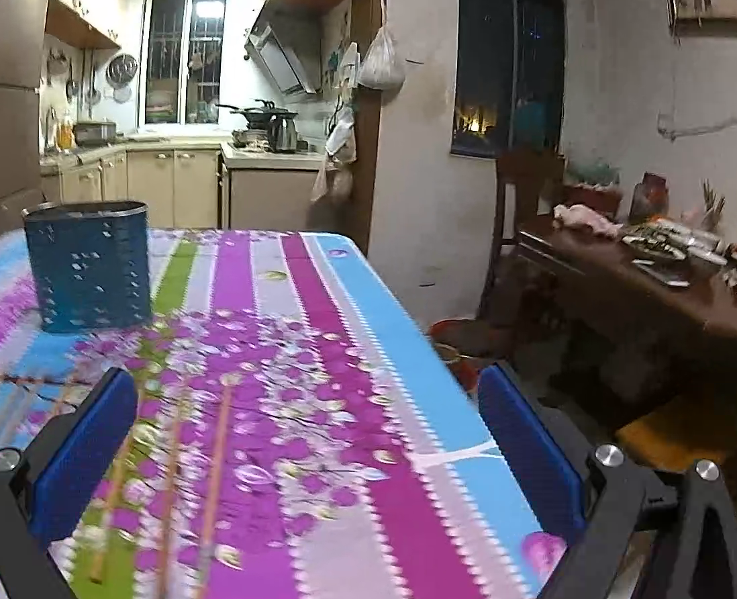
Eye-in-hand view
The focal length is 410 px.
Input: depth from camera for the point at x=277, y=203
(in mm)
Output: Approx. 1831 mm
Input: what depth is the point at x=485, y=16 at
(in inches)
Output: Approx. 63 in
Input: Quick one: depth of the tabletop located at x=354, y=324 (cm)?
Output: Approx. 52 cm
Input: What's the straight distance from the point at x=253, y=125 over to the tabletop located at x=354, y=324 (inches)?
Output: Approx. 84 in
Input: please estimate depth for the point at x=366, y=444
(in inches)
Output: Approx. 13 in
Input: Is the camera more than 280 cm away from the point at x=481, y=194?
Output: No
